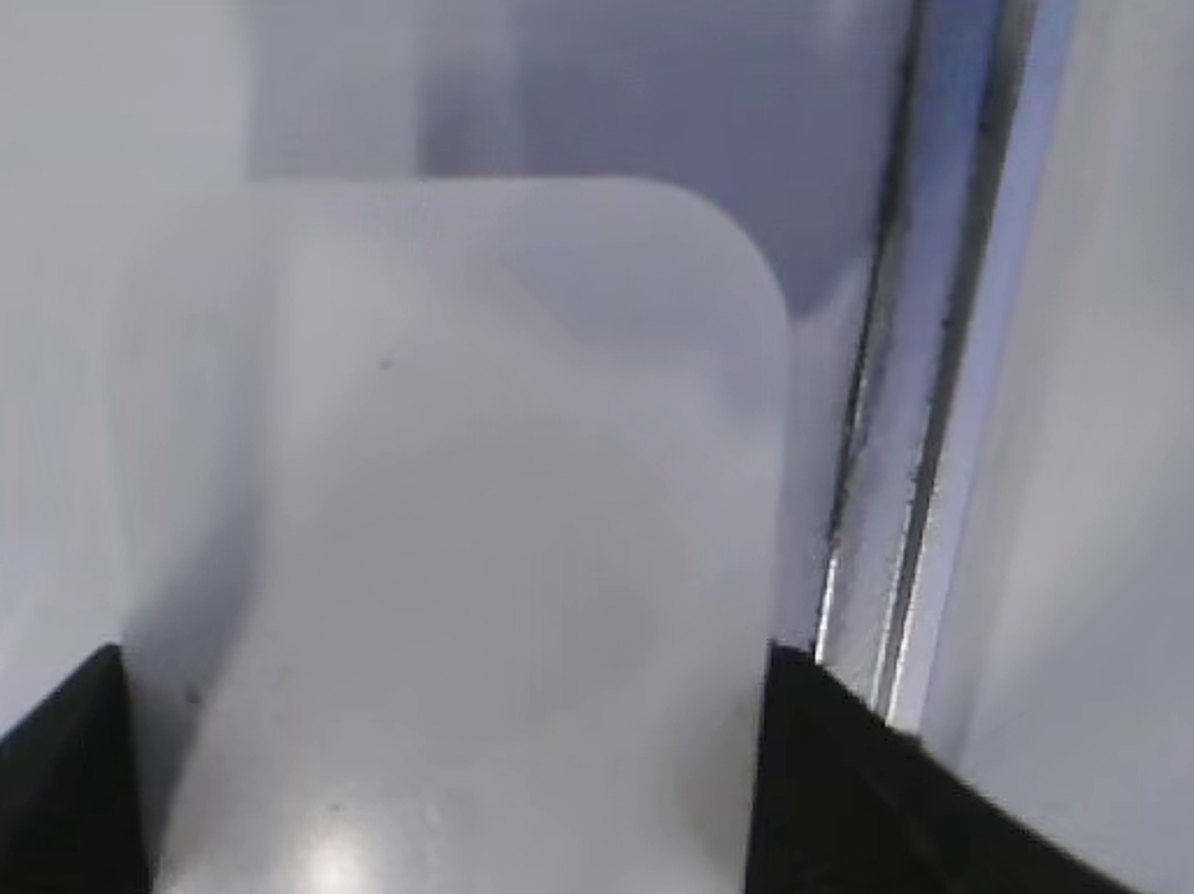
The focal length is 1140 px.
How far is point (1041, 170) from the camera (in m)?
0.153
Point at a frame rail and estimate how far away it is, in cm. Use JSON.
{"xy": [916, 426], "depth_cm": 16.6}
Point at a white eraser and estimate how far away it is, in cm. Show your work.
Position in the image: (451, 542)
Opposite edges: (126, 626), (770, 626)
Size in the image = 770 − 126 = 644 px
Real size ≈ 5.9 cm
Depth = focal length × real size / size in the image = 1140 × 5.9 / 644 = 10.4 cm
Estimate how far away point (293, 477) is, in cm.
10.1
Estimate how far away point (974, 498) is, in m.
0.180
